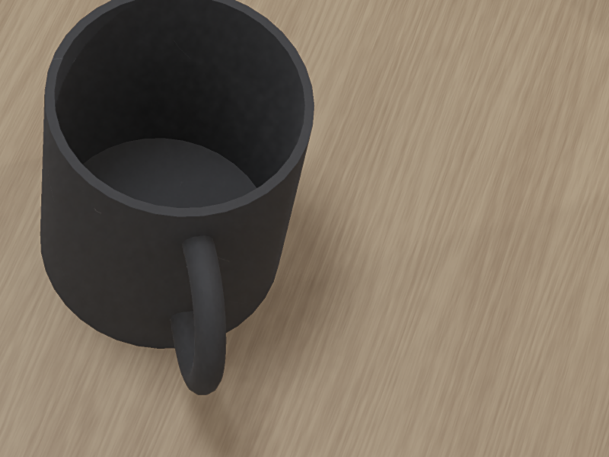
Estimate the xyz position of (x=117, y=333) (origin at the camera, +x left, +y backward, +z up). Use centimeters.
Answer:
(6.3, -71.2, -3.6)

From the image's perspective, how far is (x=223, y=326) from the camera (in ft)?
2.109

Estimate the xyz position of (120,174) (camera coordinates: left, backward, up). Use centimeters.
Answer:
(6.5, -74.3, 1.9)

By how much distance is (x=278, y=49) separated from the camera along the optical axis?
26.54 inches

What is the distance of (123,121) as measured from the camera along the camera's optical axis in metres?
0.736

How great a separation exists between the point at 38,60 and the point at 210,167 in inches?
3.01

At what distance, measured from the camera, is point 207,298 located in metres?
0.639

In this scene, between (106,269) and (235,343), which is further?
(235,343)

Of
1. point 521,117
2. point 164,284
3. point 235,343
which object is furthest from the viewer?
point 521,117

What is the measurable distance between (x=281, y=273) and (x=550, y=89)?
0.132 metres

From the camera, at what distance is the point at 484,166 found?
768 mm

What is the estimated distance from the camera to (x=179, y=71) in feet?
2.342

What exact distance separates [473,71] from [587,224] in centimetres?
7.4

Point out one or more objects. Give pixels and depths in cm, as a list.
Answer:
- mug (176, 145): 75.1 cm

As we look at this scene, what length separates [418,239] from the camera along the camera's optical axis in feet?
2.460

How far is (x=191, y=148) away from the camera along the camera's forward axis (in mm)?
751

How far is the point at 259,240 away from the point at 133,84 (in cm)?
8.1

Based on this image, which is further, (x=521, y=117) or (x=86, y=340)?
(x=521, y=117)
